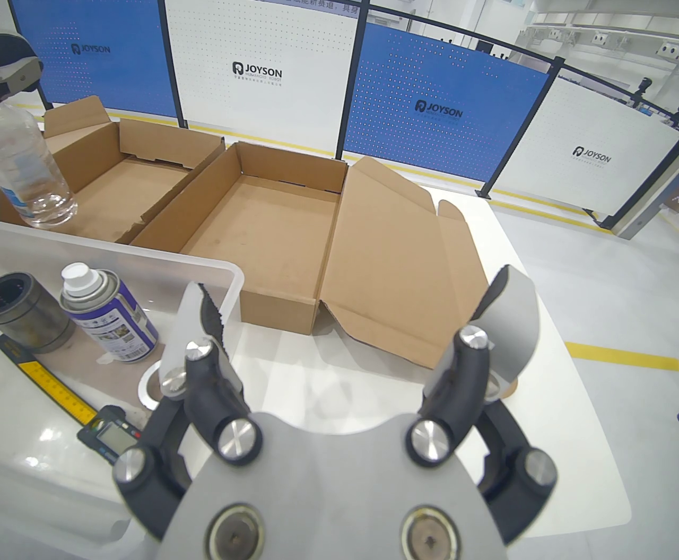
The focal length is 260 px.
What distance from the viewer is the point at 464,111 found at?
198.0cm

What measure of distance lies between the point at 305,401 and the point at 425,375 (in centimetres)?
13.9

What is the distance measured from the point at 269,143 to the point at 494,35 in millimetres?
2316

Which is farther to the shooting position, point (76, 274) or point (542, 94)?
point (542, 94)

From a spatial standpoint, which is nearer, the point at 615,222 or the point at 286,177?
the point at 286,177

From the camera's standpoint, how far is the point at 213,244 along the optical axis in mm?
368

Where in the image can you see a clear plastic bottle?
(26, 170)

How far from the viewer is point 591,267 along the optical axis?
5.962 feet

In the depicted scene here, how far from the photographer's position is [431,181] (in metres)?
2.343

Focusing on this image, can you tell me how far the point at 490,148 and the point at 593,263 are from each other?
123.6cm

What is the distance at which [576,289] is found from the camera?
5.280ft

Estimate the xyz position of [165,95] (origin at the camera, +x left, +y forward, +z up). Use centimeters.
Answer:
(153.8, 212.6, 155.1)

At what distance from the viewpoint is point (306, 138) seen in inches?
90.78

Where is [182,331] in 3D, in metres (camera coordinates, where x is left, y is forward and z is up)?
(0.054, 0.087, -0.021)

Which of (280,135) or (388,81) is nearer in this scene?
(388,81)

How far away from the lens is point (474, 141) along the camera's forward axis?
2.130 metres

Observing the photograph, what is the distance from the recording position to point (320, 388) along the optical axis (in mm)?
263

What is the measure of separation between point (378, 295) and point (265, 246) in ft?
0.619
